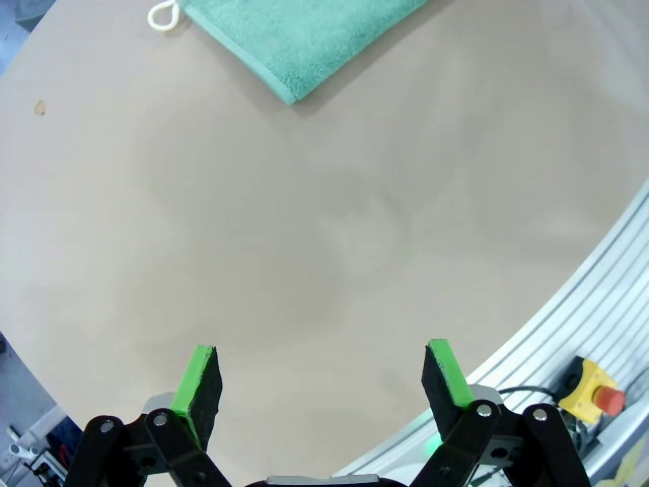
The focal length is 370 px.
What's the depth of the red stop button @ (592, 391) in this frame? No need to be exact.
396 millimeters
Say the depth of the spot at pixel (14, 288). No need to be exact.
317 millimeters
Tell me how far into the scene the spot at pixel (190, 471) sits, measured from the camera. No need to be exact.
72 millimeters
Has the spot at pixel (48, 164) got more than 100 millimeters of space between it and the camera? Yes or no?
yes
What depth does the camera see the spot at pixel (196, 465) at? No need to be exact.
74 millimeters
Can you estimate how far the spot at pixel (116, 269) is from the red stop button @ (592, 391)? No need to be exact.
613 millimeters
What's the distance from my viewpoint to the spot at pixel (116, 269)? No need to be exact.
309 millimeters
